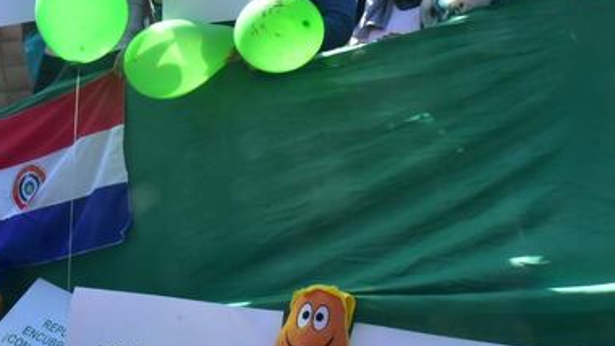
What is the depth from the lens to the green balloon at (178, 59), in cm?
393.0
